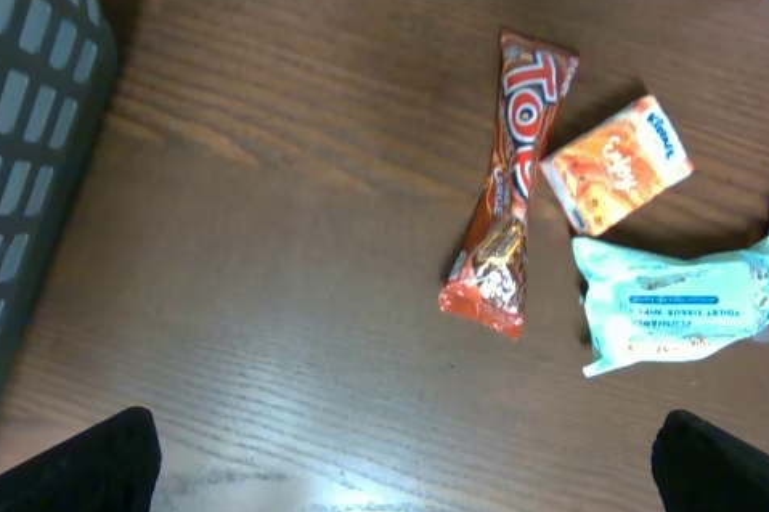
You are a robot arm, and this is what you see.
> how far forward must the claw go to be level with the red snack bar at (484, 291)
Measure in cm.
About 19.0 cm, forward only.
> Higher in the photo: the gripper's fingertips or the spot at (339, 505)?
In the photo, the gripper's fingertips appear higher than the spot at (339, 505).
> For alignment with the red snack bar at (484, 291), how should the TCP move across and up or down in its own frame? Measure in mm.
The gripper should go 46 mm to the right and 79 mm down.
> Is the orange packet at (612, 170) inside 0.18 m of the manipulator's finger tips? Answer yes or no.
No
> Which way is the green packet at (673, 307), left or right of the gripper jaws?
For the green packet at (673, 307), it's right.
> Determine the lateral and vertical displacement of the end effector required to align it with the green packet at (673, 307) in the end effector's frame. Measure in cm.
The sideways and vertical offset from the gripper's axis to the green packet at (673, 307) is 14.9 cm to the right and 8.0 cm down.
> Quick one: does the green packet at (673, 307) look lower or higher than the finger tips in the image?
The green packet at (673, 307) is higher in the image.
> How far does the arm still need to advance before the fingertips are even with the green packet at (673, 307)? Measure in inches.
About 6.9 in.
